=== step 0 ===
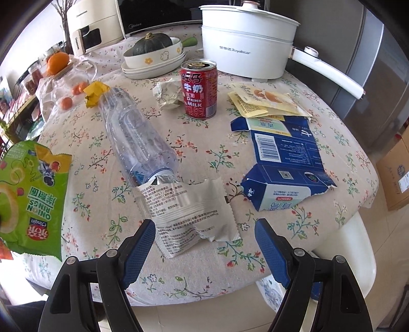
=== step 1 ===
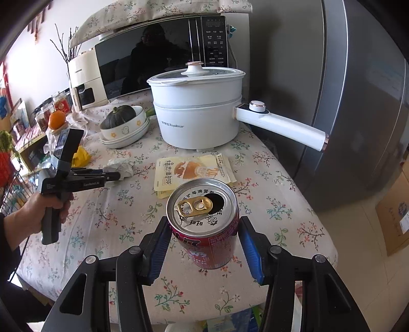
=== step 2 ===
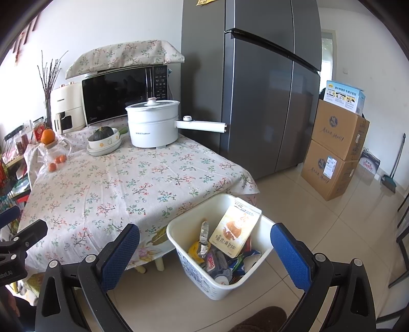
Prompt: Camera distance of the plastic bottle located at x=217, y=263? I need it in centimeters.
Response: 34

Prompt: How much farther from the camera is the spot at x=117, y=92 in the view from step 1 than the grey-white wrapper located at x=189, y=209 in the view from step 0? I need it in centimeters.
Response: 31

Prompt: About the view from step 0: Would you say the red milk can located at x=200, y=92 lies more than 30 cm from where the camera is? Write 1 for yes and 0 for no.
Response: 0

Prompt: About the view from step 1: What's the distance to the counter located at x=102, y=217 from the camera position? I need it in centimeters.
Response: 26

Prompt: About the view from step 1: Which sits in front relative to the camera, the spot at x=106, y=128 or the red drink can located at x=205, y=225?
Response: red drink can located at x=205, y=225

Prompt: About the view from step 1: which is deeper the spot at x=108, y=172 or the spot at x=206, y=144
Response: spot at x=206, y=144

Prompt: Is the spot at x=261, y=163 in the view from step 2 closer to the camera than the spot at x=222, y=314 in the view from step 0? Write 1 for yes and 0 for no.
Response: 0

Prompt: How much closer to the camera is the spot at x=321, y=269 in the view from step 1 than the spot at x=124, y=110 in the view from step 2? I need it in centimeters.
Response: 61

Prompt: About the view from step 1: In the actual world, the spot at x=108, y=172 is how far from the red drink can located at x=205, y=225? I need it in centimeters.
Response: 27

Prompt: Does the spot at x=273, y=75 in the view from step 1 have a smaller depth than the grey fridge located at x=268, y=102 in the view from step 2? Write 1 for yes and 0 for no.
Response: 1

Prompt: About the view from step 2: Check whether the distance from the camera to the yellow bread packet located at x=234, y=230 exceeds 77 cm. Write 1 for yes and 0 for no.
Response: 0

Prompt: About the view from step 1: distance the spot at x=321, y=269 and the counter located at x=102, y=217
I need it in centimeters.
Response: 33

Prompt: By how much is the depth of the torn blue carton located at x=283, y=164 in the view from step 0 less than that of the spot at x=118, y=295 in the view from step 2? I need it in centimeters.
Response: 20

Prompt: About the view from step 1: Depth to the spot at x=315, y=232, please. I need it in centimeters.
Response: 20

